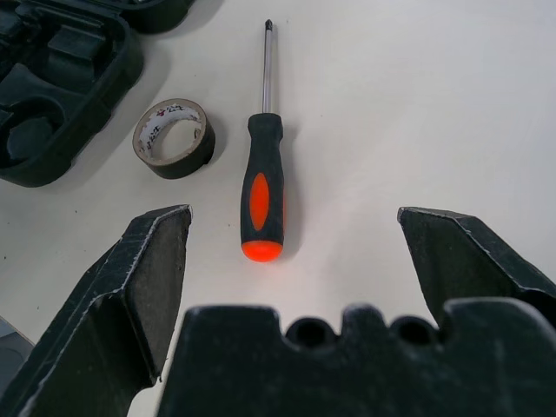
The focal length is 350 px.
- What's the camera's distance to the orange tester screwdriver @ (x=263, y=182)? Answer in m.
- Depth: 0.191 metres.
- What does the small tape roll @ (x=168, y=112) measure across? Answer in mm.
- roughly 49 millimetres
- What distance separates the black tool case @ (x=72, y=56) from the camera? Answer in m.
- It's 0.256 metres away.
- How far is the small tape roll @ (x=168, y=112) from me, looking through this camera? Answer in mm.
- Estimated at 229 millimetres.
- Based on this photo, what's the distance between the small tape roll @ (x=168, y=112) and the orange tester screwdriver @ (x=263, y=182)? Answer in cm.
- Around 9.0 centimetres, point to point.
